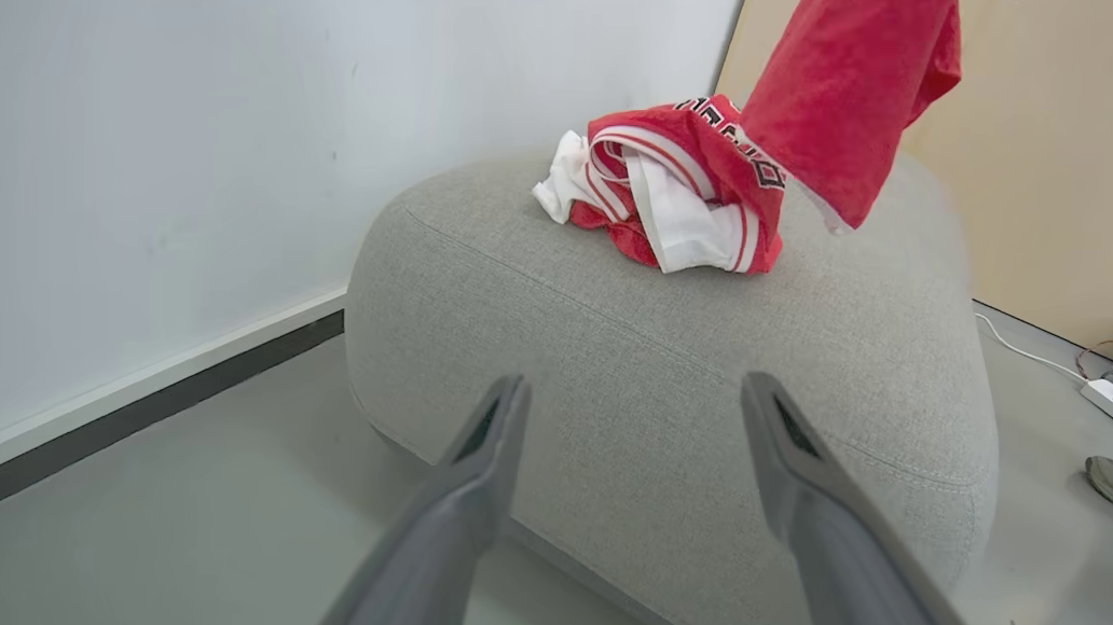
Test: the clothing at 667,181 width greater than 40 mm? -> Yes.
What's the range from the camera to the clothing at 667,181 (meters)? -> I'd estimate 0.383 m.
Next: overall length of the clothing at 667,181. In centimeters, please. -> I'd put the clothing at 667,181 at 19.0 cm.
